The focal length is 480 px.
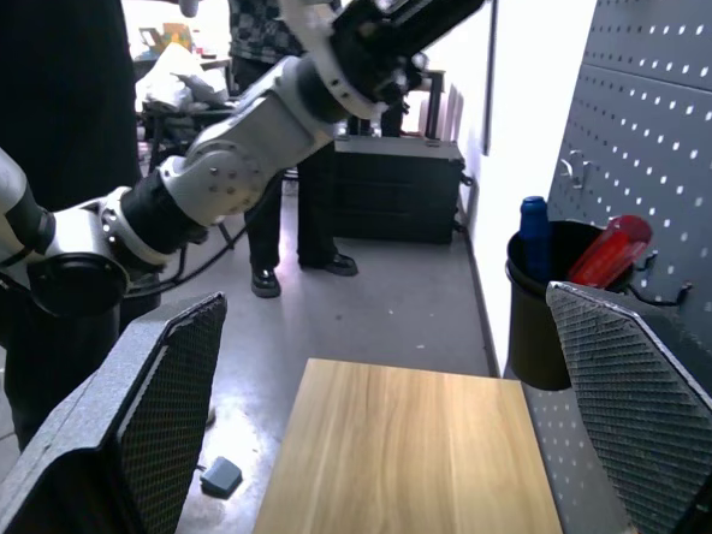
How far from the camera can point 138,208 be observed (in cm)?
33.6

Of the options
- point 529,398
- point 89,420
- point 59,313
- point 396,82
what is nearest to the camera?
point 89,420

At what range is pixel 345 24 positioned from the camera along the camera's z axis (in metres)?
0.269

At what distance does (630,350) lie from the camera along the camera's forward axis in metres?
0.077

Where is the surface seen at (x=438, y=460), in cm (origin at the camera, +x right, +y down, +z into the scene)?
(8.8, 20.6, 50.2)

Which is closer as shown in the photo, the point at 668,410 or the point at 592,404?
the point at 668,410

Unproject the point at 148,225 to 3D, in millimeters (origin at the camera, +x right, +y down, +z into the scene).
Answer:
(-150, -30, 338)

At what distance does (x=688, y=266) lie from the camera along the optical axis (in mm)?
312

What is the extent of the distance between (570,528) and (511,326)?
0.691 ft

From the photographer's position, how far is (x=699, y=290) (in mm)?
300

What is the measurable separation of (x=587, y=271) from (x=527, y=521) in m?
0.275

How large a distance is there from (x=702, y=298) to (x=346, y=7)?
0.279 metres

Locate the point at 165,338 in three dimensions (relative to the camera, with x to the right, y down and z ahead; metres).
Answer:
(-0.030, 0.011, 0.074)

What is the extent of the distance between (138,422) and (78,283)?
31.7 centimetres

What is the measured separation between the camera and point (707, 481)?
0.201ft

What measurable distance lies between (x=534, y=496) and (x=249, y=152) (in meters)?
0.421

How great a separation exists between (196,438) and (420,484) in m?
0.444

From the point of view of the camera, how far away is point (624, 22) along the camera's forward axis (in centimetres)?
42.7

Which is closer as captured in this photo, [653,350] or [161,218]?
[653,350]

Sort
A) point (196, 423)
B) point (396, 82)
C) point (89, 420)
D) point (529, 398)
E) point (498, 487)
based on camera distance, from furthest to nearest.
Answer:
point (529, 398) → point (498, 487) → point (396, 82) → point (196, 423) → point (89, 420)

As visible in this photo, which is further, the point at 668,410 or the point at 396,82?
the point at 396,82

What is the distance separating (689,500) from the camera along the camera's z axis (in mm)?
64

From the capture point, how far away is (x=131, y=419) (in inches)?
2.40
